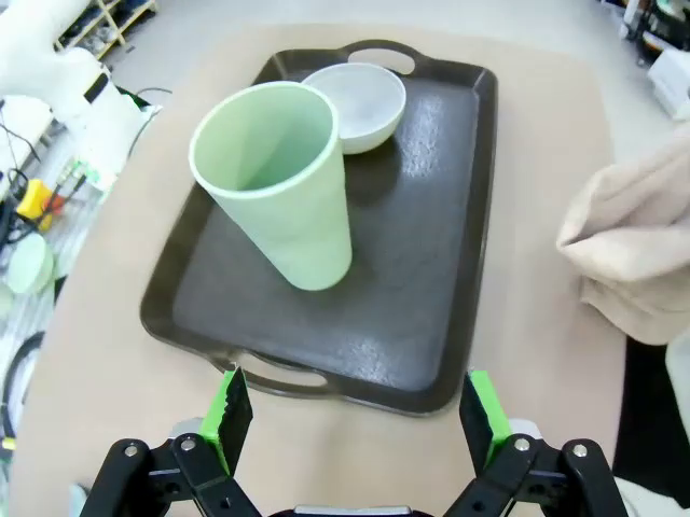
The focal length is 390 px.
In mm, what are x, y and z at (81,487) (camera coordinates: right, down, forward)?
(-271, 222, 282)

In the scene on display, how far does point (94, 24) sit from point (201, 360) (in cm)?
287.8

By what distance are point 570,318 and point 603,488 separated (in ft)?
0.850

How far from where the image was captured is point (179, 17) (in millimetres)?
2254

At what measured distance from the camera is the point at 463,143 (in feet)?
1.243

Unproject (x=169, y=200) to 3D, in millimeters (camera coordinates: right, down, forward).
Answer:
(-202, -74, 402)

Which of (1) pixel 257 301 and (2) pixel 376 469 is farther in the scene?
(1) pixel 257 301

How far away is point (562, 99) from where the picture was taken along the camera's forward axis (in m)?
0.394

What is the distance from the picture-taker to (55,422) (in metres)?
0.312

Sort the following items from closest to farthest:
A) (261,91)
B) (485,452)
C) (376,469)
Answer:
(485,452) < (261,91) < (376,469)

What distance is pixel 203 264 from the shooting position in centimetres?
35.8

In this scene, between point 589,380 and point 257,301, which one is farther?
point 257,301

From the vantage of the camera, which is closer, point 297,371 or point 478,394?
point 478,394

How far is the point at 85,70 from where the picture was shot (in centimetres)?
45.2

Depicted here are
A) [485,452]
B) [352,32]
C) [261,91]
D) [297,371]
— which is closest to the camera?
[485,452]

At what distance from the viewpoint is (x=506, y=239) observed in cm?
33.0

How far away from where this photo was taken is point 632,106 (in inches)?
57.65

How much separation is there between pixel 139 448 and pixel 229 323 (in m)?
0.252

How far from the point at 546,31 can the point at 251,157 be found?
228.0 cm

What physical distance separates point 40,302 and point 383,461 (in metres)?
0.654

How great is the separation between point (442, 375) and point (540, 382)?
82mm

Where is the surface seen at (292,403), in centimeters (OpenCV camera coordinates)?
(-4.6, 10.9, 29.9)

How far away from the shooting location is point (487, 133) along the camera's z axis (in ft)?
1.209
